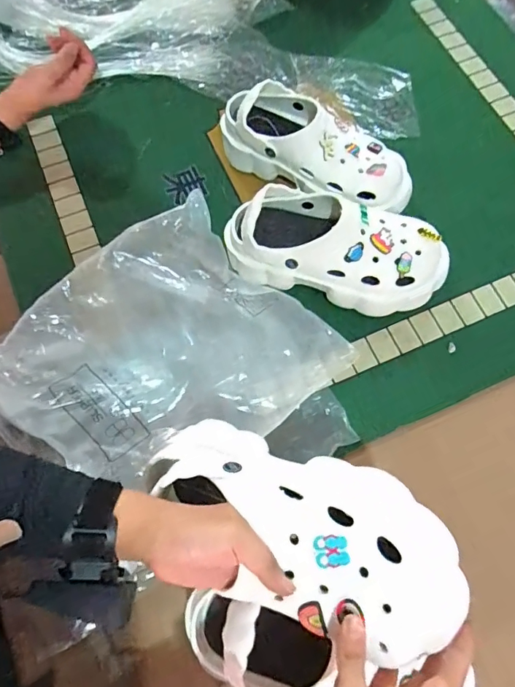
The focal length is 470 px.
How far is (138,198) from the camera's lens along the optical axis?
66.2 centimetres

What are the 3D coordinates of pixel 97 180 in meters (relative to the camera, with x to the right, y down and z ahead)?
(-0.227, -0.231, 0.670)

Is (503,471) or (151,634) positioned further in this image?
(503,471)

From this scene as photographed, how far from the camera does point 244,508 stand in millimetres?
361

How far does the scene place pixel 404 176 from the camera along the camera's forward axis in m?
0.598

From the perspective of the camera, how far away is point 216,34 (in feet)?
2.400

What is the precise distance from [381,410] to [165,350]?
267 millimetres

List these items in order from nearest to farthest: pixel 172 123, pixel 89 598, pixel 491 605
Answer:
pixel 89 598 < pixel 491 605 < pixel 172 123

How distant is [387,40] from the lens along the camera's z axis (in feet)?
2.485

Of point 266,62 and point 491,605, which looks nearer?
point 491,605

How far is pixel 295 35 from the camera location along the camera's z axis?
2.496 ft

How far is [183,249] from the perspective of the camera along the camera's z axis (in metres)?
0.591

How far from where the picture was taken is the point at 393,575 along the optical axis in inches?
12.97

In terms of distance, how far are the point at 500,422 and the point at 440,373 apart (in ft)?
0.293

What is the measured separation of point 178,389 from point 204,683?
0.995ft

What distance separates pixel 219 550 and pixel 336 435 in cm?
25.1

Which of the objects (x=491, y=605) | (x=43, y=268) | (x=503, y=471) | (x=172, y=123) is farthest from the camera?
(x=172, y=123)

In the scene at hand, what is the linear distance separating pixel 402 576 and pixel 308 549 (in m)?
0.067

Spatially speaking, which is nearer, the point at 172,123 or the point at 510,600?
the point at 510,600

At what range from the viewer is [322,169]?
58.4cm

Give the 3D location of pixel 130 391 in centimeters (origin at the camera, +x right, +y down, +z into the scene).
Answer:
(-14.5, 5.5, 53.7)

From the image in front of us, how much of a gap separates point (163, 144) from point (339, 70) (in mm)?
270

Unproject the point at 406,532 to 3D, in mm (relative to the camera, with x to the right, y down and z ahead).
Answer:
(109, 138, 344)
